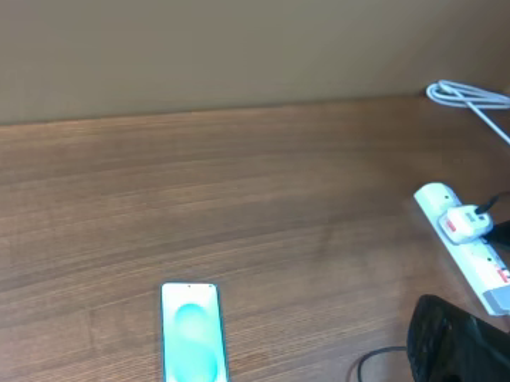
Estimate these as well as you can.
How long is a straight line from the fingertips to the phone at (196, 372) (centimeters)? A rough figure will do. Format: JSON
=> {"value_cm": 44}
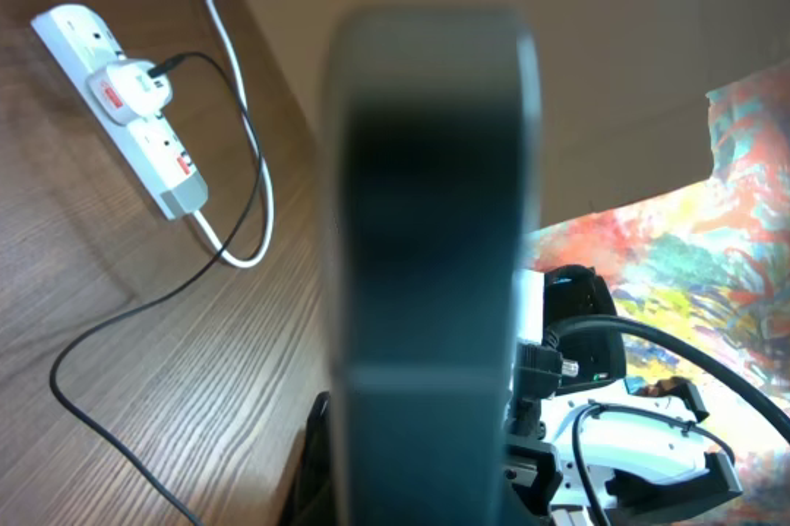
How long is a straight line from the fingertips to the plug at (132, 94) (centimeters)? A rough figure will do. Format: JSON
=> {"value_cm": 45}
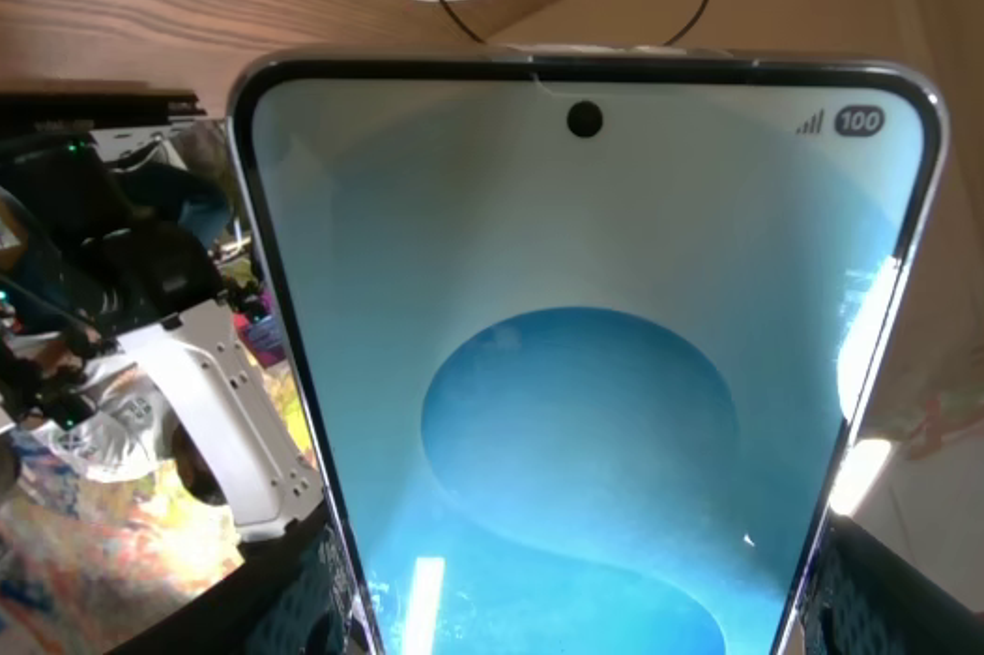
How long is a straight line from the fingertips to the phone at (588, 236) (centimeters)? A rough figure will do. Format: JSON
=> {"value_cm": 5}
